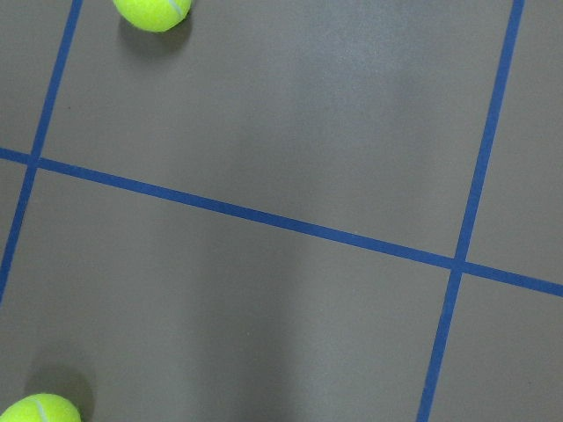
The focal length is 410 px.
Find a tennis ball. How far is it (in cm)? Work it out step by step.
Location: (149, 15)
Endpoints: (122, 16), (186, 16)
Size in the image = 186 - 122 = 64 px
Real size ≈ 5.3 cm
Distance from the camera = focal length · real size / size in the image = 410 · 5.3 / 64 = 34.0 cm
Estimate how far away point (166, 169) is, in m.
0.378
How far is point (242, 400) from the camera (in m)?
0.366
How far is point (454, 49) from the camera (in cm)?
36.9
